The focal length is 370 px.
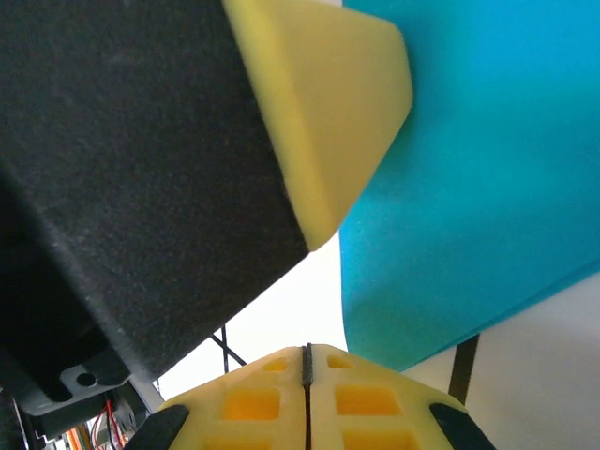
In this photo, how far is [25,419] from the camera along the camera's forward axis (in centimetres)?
32.5

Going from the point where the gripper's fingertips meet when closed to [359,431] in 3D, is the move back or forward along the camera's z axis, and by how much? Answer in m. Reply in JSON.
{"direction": "back", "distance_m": 0.036}

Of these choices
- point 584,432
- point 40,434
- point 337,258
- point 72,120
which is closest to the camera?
point 72,120

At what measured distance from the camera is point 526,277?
0.209ft

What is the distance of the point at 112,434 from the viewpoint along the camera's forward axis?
0.369 meters

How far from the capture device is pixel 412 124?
7.4cm

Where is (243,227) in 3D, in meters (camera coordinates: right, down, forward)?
(-0.008, 0.000, 0.050)

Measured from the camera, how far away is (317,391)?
6.7cm

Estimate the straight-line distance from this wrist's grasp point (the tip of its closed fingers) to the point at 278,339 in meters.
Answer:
0.039

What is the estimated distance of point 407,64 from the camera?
69 millimetres

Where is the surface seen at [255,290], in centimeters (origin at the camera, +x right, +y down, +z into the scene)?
(-0.7, 0.9, 5.5)

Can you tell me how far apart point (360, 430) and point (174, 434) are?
29 millimetres

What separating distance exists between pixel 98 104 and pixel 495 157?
0.197 feet

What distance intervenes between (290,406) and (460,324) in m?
0.038

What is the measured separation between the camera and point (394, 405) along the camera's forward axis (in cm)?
6.6

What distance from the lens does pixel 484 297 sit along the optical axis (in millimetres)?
70

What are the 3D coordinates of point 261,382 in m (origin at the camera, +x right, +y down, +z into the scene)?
(-0.007, 0.030, 0.071)

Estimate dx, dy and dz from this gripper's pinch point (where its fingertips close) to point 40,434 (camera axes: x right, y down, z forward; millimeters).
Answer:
(-237, 152, 240)

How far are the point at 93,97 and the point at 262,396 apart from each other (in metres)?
0.058

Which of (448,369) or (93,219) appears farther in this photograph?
(448,369)

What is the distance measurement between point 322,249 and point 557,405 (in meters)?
0.061

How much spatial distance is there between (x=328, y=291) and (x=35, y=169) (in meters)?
0.079

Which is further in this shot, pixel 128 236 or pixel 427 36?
pixel 427 36

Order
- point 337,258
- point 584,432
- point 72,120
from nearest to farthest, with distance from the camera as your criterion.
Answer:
point 72,120 → point 584,432 → point 337,258

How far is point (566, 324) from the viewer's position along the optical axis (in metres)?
0.062

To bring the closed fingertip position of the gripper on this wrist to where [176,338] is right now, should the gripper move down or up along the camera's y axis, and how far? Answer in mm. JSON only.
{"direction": "up", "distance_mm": 19}

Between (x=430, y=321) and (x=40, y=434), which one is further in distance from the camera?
(x=40, y=434)
